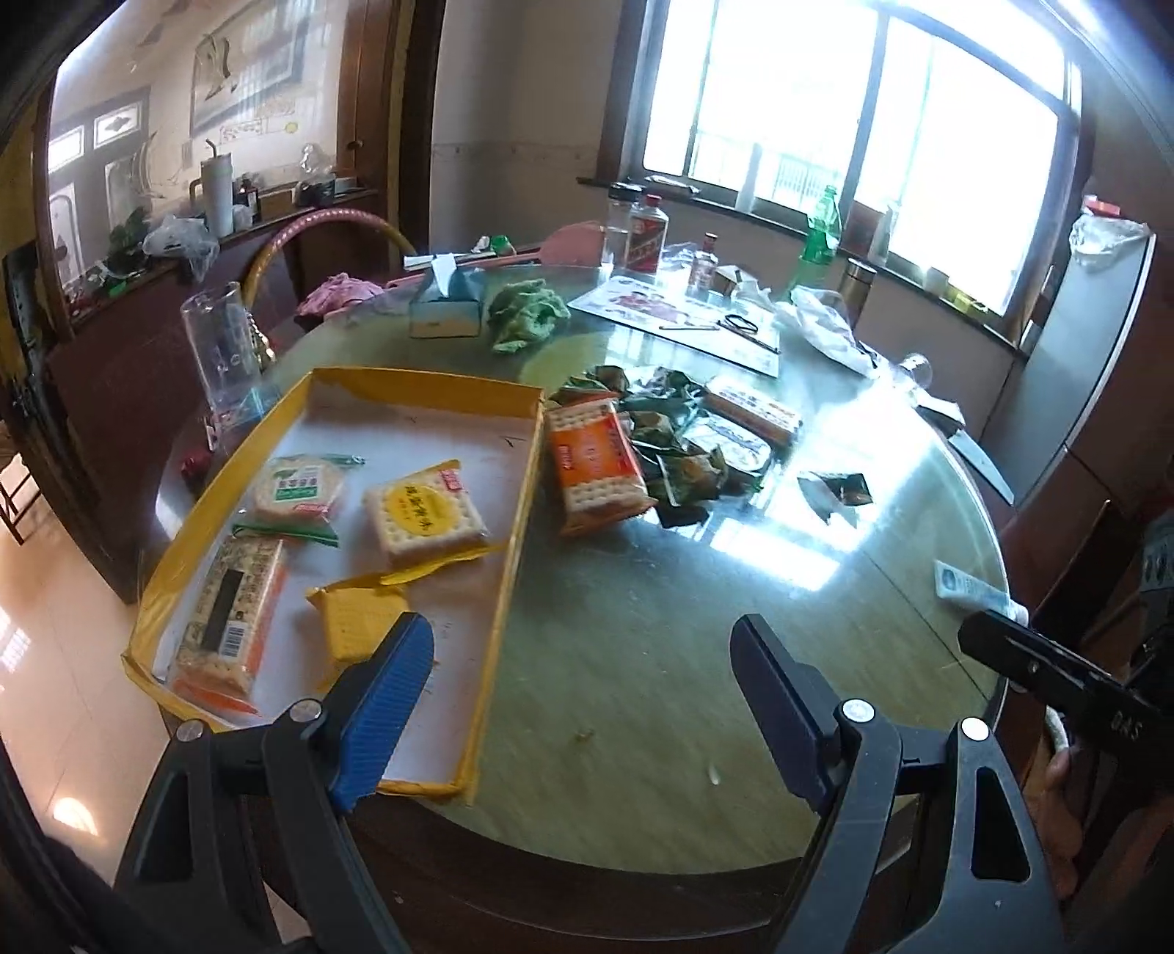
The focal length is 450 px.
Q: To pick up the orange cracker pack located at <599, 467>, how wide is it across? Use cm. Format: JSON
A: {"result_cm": 6.0}
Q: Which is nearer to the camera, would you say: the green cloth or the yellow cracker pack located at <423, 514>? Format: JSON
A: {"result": "yellow cracker pack"}
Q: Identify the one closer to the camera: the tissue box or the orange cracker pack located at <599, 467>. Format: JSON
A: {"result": "orange cracker pack"}
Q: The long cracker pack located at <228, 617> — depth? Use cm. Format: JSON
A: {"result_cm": 20.3}
